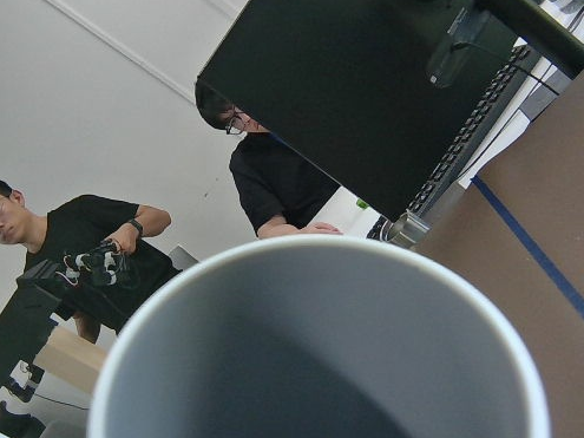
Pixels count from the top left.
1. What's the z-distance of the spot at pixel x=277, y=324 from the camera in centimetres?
14.3
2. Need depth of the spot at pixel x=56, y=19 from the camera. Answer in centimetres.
237.6
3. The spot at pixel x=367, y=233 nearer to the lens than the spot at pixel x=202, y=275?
no
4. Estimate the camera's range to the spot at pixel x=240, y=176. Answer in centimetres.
154.5
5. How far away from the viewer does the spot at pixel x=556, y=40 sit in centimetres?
64.4
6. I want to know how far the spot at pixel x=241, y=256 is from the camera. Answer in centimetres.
12.7
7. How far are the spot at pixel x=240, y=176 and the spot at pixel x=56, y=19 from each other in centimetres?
145.1
